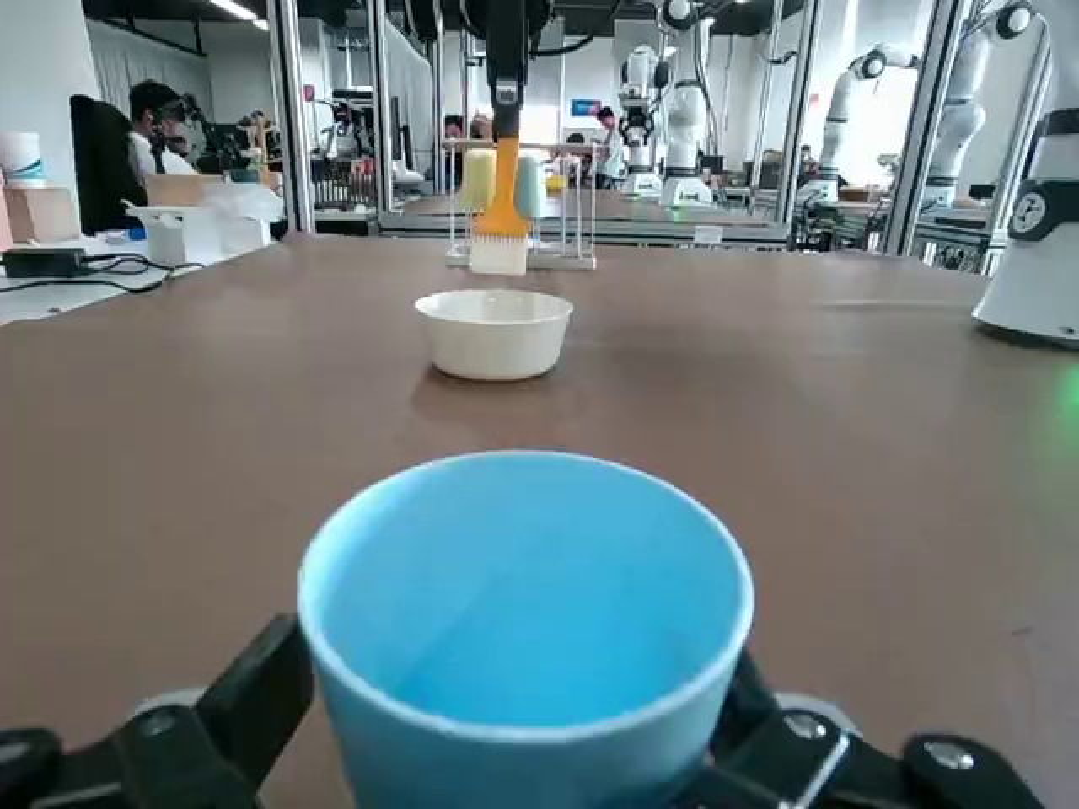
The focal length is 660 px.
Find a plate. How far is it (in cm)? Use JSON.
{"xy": [493, 331], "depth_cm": 44.5}
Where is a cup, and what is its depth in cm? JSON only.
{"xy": [526, 626], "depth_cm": 15.6}
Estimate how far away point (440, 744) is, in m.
0.085
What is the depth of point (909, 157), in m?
1.233
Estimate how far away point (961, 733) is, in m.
0.183
